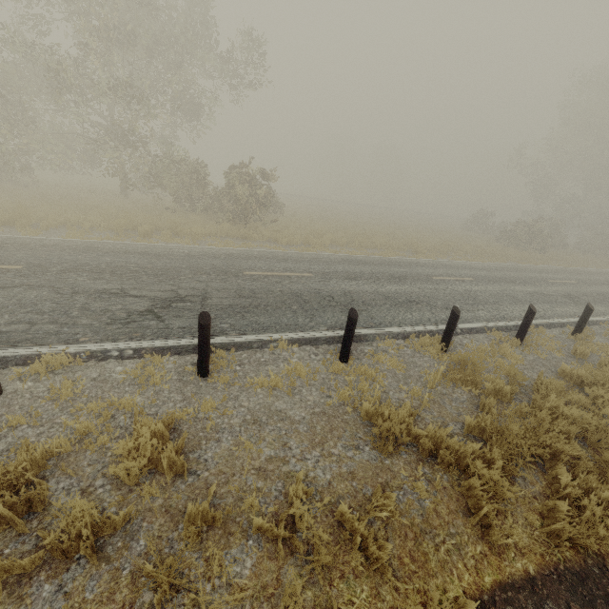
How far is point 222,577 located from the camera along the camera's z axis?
2.56 meters

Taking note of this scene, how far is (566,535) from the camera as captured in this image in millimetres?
3246

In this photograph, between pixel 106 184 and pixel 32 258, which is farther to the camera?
pixel 106 184

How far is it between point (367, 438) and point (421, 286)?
7536 millimetres

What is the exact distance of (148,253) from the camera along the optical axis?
9.65 metres

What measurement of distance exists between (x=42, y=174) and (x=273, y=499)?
108ft

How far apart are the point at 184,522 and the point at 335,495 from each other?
5.06 ft

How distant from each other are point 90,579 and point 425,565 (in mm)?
2926

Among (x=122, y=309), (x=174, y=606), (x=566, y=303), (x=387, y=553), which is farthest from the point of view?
(x=566, y=303)

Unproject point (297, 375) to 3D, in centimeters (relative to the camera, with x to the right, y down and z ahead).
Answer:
(-12, 121, 519)

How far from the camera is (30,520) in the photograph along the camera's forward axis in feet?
8.82

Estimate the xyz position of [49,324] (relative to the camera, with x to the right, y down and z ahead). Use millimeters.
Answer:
(-4359, 334, 5215)

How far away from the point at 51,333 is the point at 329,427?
4728 mm

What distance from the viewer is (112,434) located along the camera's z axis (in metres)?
3.62

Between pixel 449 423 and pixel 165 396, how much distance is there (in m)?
4.24

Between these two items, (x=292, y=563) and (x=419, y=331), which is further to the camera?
(x=419, y=331)

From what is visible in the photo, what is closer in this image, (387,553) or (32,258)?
(387,553)

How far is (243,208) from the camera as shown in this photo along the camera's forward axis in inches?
649

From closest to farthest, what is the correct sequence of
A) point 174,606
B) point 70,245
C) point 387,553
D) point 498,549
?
1. point 174,606
2. point 387,553
3. point 498,549
4. point 70,245

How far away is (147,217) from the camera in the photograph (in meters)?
14.2

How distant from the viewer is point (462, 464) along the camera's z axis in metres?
3.87

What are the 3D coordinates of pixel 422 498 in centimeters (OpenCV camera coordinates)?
(134, 221, 347)

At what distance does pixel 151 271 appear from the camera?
26.5 ft
